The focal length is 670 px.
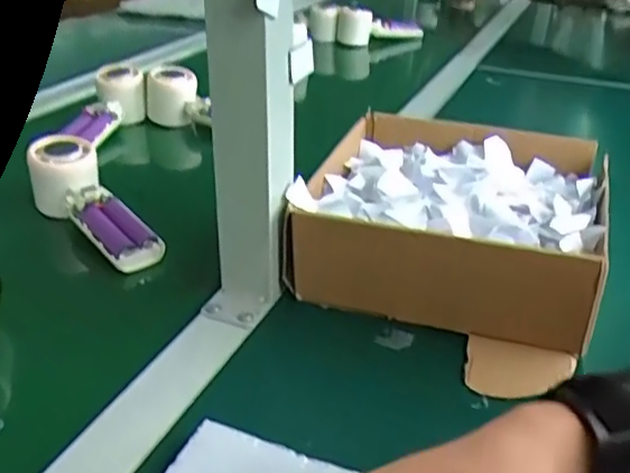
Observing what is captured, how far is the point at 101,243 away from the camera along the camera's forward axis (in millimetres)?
518

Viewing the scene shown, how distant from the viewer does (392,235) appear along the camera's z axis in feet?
1.372

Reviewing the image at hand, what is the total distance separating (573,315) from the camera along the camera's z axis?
0.402m

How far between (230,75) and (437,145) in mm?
255

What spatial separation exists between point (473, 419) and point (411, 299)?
8.9 cm

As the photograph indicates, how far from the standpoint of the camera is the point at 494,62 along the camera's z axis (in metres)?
0.994

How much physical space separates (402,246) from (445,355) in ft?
0.249

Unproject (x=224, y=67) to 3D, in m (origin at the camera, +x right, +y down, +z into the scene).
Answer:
(-0.053, -0.100, 0.395)

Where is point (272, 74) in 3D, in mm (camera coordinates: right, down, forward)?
(-25, -96, 394)

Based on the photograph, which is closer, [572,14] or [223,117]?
[223,117]

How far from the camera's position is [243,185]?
1.427ft

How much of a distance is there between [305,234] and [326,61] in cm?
80.8

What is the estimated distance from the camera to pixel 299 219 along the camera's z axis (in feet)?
1.449

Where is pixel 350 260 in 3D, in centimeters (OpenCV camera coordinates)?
(2.3, 1.6, 44.4)

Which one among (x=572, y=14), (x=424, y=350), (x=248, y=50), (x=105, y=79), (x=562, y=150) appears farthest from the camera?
(x=572, y=14)

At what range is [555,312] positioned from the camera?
0.404 meters

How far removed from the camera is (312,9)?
115.3 centimetres

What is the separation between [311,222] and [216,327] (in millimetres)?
94

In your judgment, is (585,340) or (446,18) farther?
(446,18)

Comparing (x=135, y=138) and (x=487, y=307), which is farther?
(x=135, y=138)

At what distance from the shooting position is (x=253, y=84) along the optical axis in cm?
39.4

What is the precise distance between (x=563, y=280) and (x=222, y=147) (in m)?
0.224

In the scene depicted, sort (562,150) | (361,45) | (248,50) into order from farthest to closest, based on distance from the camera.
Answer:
(361,45)
(562,150)
(248,50)
